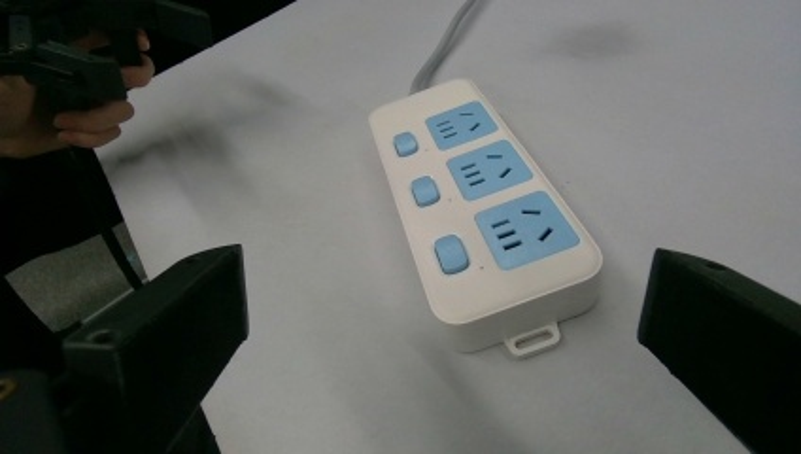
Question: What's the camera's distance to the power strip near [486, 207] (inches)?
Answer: Its depth is about 7.4 in.

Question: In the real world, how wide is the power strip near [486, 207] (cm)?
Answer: Maybe 7.0 cm.

